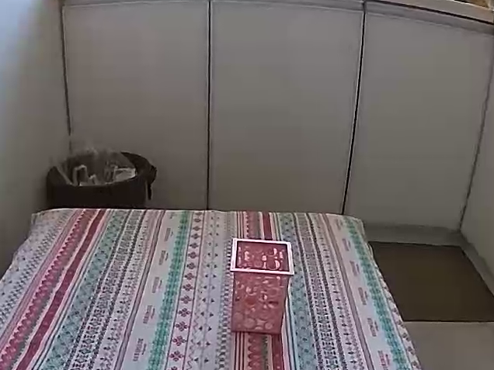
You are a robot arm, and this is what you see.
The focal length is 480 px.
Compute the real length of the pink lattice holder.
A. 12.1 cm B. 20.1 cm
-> A.
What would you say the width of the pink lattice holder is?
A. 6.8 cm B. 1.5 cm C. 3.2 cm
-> A.
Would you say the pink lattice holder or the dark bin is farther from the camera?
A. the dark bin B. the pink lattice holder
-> A.
